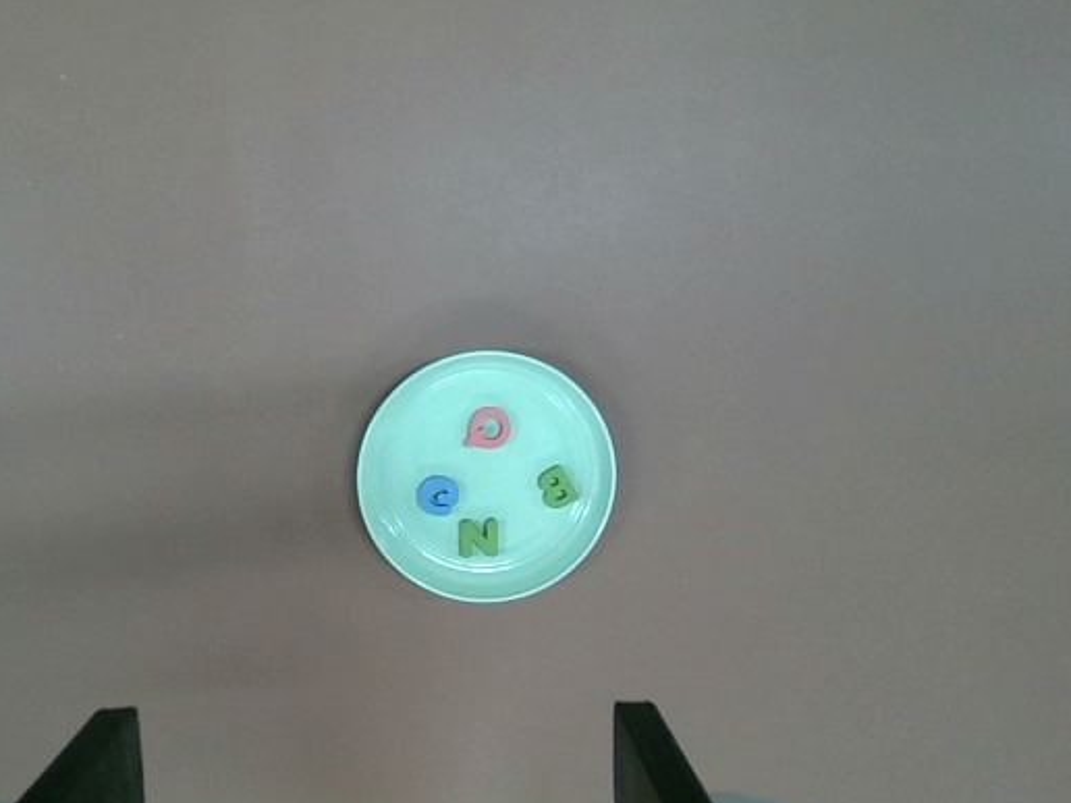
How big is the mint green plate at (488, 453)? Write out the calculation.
Physical size ≈ 19.8 cm
Edge pixels: (358, 476), (615, 476)
Size in pixels = 615 - 358 = 257 px
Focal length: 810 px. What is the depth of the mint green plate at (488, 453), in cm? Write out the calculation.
Distance = focal length · physical size / size in pixels = 810 · 19.8 / 257 = 62.4 cm
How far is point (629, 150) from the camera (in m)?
0.59
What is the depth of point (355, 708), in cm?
67.0
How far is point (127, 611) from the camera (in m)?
0.65
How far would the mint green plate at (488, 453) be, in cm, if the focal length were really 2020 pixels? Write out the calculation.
Distance = focal length · physical size / size in pixels = 2020 · 19.8 / 257 = 155.6 cm
